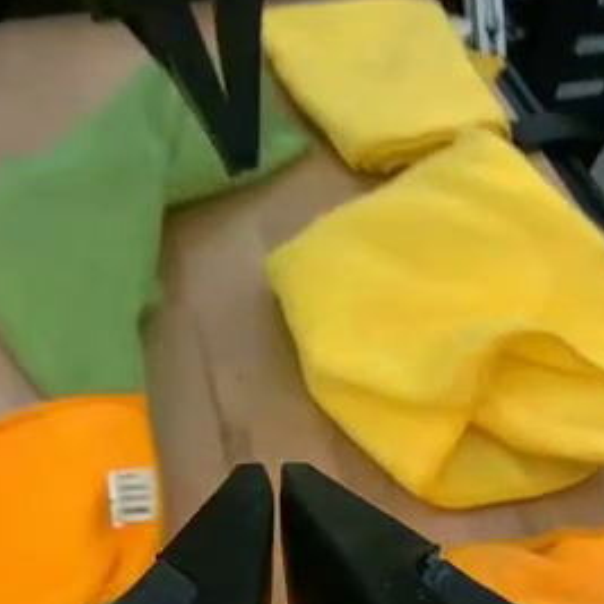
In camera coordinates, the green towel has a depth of 0.348 m.
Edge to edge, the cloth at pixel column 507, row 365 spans 0.156 m.
